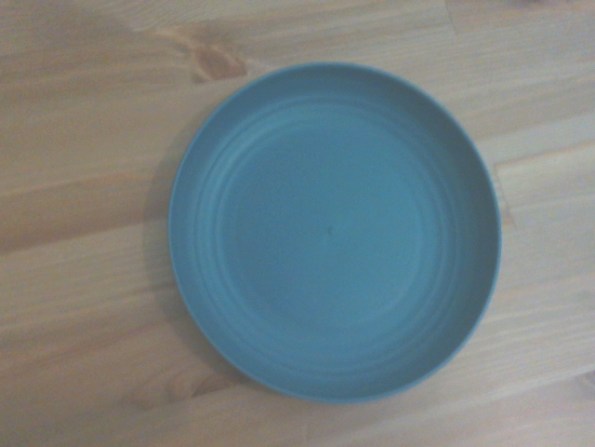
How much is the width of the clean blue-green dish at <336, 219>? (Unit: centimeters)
19.6
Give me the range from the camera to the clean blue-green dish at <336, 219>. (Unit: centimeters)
34.9
